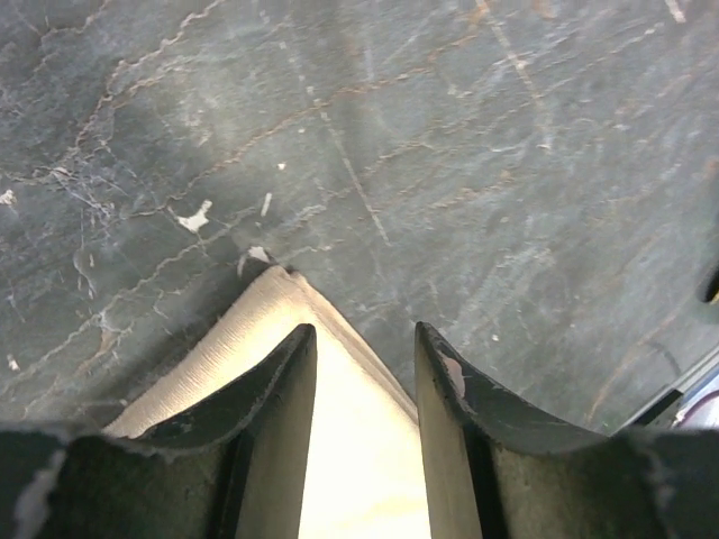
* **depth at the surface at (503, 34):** 7.1 inches.
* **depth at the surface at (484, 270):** 9.4 inches.
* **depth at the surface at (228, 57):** 5.2 inches.
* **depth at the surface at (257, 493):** 2.8 inches.
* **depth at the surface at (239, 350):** 6.7 inches.
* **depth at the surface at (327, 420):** 8.2 inches.
